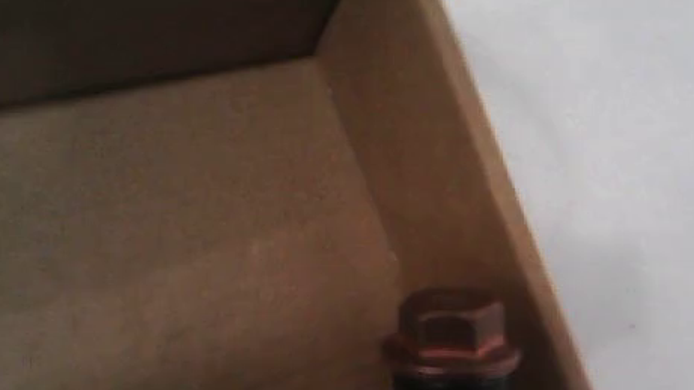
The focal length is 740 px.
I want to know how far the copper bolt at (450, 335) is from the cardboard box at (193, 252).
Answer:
Estimated: 8.3 cm.
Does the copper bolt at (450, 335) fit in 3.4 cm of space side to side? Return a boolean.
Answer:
true
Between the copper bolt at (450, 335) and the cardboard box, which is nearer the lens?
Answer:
Should be the copper bolt.
